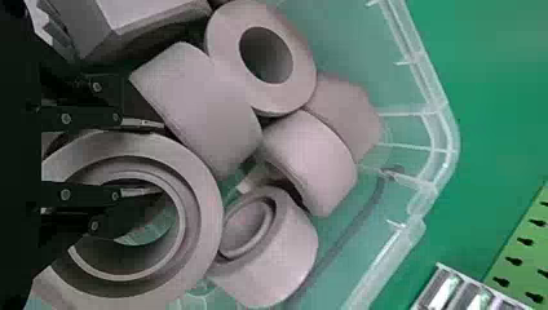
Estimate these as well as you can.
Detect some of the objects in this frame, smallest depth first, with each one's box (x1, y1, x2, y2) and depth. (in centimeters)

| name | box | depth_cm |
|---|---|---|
| gray angular part | [49, 0, 211, 62] | 15.8 |
| clear plastic bin | [168, 0, 459, 310] | 20.7 |
| green perforated board | [485, 183, 548, 310] | 52.3 |

